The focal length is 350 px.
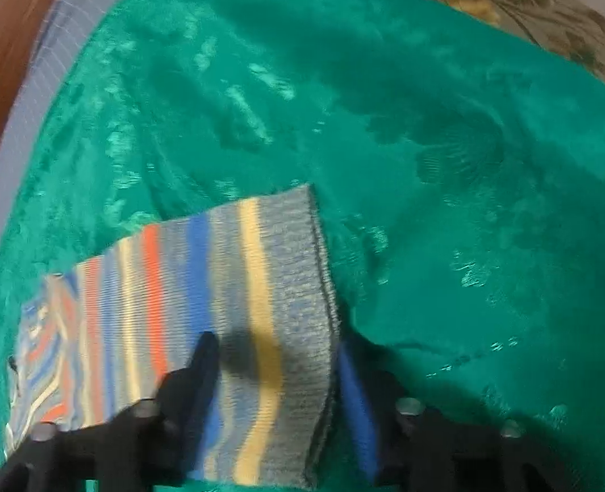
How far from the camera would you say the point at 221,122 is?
157mm

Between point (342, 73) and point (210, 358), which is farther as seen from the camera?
point (342, 73)

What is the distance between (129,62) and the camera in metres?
0.267

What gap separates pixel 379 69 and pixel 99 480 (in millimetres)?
155

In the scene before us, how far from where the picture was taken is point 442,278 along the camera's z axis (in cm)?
8.1

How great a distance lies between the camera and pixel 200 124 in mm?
165

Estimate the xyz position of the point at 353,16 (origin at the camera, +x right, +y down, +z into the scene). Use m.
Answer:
(0.030, -0.124, 0.160)

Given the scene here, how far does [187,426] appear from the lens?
0.230 ft

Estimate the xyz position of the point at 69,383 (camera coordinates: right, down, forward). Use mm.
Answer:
(-180, 108, 214)

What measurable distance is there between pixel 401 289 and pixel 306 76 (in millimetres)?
99

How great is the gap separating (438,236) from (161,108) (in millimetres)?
182

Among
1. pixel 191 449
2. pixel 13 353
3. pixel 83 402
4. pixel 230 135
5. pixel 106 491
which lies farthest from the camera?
pixel 13 353

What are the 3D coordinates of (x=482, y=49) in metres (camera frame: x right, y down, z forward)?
(0.081, -0.085, 0.122)

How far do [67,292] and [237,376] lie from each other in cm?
19.8

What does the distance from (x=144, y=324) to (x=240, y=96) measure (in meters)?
0.116

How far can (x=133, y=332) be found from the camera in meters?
0.149

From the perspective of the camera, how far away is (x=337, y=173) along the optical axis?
0.108m

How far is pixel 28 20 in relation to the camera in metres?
0.906

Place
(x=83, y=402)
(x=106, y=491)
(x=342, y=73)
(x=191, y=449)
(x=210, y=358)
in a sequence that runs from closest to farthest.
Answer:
(x=106, y=491) → (x=191, y=449) → (x=210, y=358) → (x=342, y=73) → (x=83, y=402)

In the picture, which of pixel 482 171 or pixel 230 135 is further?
pixel 230 135

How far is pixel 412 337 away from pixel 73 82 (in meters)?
0.736

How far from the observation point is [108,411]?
0.160m

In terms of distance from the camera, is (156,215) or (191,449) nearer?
(191,449)
